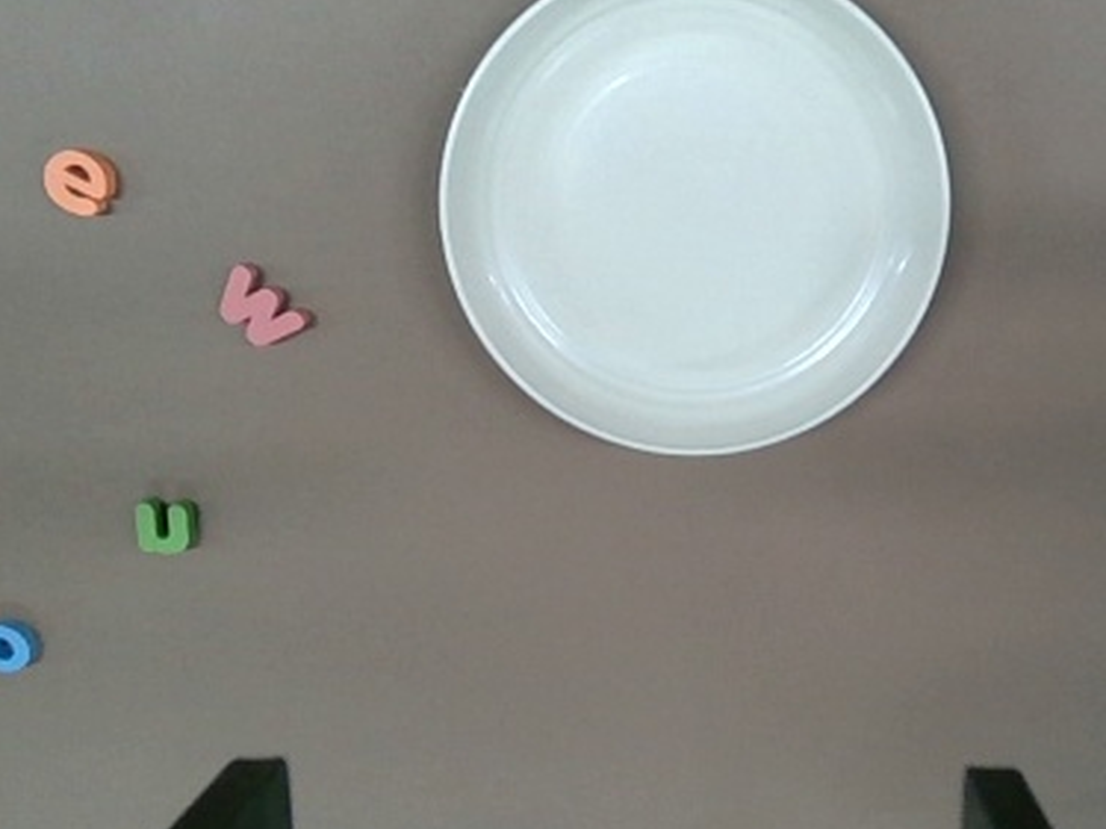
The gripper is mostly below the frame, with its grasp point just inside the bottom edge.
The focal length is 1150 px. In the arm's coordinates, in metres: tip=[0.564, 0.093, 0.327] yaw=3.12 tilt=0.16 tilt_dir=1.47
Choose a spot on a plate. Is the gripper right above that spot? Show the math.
Plate: at (694, 163)
Where the gripper would land: (688, 305)
Error right in the picture ≈ 0.004 m
Error up in the picture ≈ 0.058 m
Picture right, in the arm's axes = (cos(yaw), sin(yaw)) = (cos(3.12), sin(3.12)) = (-1.000, 0.022)
Picture up, in the arm's axes = (-sin(yaw), cos(yaw)) = (-0.022, -1.000)
Move = error right · picture right + error up · picture up = 0.004 · (-1.000, 0.022) + 0.058 · (-0.022, -1.000) = (-0.005, -0.058) m
New position = tip + move = (0.564, 0.093) + (-0.005, -0.058) = (0.559, 0.035) m
Length of the move = √((-0.005)² + (-0.058)²) = 0.058 m
Lined up (within 0.02 m)? 0.058 ≥ 0.02, so no
